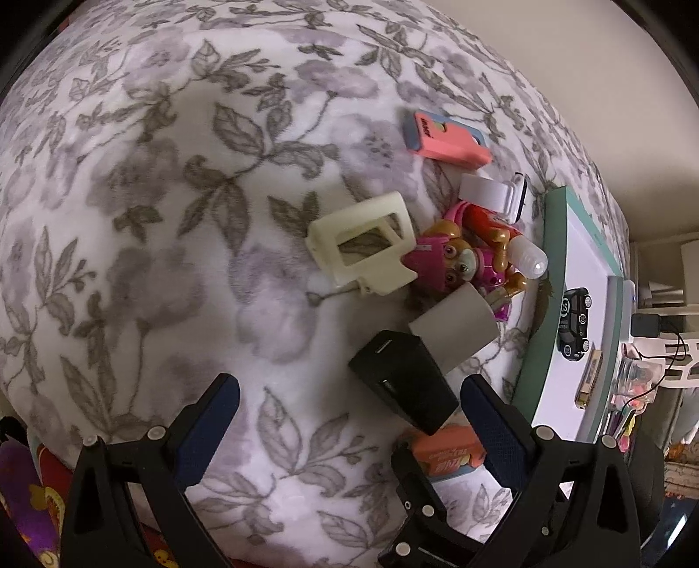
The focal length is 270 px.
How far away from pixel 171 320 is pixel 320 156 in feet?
0.431

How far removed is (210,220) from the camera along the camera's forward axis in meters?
0.131

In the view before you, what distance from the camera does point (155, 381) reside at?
11.8 centimetres

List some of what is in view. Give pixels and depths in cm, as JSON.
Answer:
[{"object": "black charger", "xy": [403, 382], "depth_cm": 11.6}]

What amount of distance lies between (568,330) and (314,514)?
0.883 feet

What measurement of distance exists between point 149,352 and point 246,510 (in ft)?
0.386

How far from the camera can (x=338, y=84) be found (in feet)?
0.515

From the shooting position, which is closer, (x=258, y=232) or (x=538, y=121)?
(x=258, y=232)

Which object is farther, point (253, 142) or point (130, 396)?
point (253, 142)

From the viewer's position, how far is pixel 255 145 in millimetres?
139

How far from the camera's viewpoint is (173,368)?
122 millimetres

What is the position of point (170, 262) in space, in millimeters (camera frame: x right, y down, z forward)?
(-98, -21, 124)

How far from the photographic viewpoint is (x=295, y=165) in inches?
5.78

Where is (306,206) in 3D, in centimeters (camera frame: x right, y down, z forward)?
(-2.4, -5.5, 14.8)

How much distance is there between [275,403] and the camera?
0.139 m

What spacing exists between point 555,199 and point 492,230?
16.4 cm

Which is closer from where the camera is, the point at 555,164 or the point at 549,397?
the point at 549,397

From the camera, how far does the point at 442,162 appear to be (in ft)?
0.587
